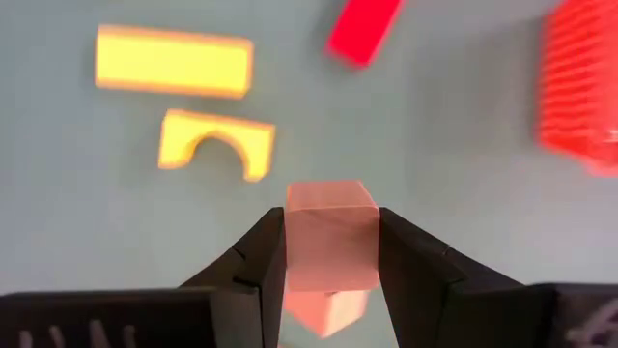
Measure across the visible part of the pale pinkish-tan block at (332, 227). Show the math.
Physical size ≈ 3.6 cm
Opposite edges: (332, 182), (332, 291)
Size in pixels = 291 - 182 = 109 px
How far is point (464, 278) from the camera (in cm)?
6.2
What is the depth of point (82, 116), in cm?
20.5
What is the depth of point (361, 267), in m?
0.095
